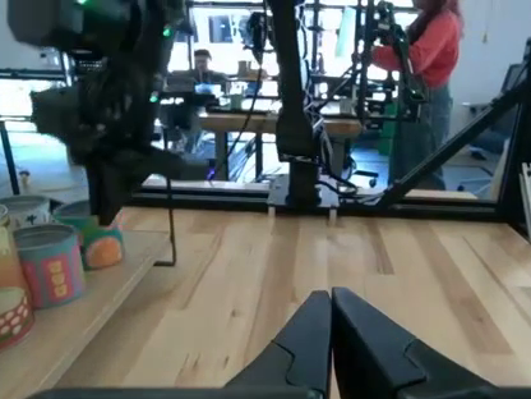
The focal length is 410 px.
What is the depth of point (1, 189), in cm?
321.1
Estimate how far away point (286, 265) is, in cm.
55.1
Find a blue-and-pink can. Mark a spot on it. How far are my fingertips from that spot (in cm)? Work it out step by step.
Where the fingertips would meet: at (328, 306), depth ≈ 11.0 cm
Blue-and-pink can: at (46, 242), depth ≈ 36.0 cm
Forward = object depth − fingertip depth = 36.0 − 11.0 = 25.0 cm
Right of the fingertips ≈ -22.4 cm
Down from the fingertips ≈ -1.2 cm
Total distance = √(forward² + right² + down²) = √(25.0² + (-22.4)² + (-1.2)²) = 33.6 cm
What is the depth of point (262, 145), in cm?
295.4
